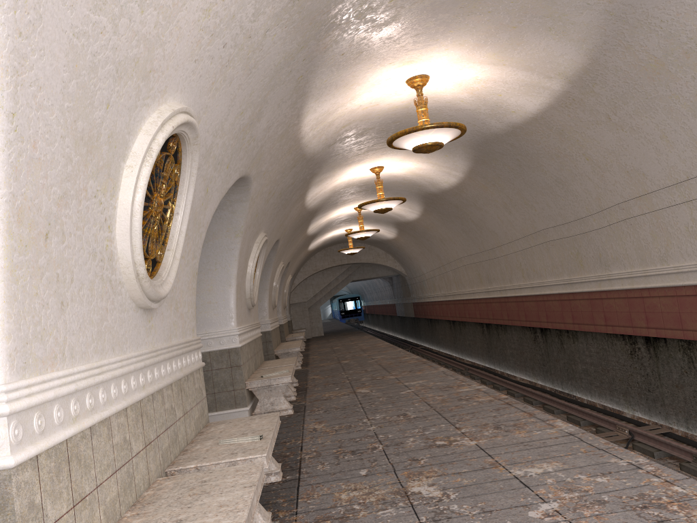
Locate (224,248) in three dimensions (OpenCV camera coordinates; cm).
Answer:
(-158, -16, 774)

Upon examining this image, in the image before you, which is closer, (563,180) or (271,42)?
(271,42)

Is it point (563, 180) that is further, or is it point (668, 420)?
point (563, 180)

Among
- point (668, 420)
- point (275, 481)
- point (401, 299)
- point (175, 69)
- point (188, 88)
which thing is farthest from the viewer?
point (401, 299)

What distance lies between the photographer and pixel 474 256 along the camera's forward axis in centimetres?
1591

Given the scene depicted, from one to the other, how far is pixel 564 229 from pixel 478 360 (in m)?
8.39

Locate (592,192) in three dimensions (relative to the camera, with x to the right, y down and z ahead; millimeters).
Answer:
(3573, -1012, 8838)

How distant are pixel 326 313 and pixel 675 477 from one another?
200 feet

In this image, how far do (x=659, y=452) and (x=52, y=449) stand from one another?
7163 millimetres

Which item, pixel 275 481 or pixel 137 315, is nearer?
pixel 137 315

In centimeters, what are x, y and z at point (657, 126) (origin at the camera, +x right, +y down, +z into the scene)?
(344, -150, 672)

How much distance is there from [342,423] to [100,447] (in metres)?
4.40

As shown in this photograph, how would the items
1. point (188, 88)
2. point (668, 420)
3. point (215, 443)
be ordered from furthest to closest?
point (668, 420), point (215, 443), point (188, 88)

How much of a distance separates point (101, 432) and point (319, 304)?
86.2 ft

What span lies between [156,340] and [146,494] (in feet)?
3.32

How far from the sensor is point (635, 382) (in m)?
9.13

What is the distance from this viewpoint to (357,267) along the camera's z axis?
2835 cm

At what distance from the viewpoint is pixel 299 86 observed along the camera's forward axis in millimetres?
5886

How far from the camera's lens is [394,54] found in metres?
6.62

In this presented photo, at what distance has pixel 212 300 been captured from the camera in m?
7.89

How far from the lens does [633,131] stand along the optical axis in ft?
23.3

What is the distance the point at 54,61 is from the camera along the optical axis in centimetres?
212

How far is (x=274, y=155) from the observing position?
7166 mm
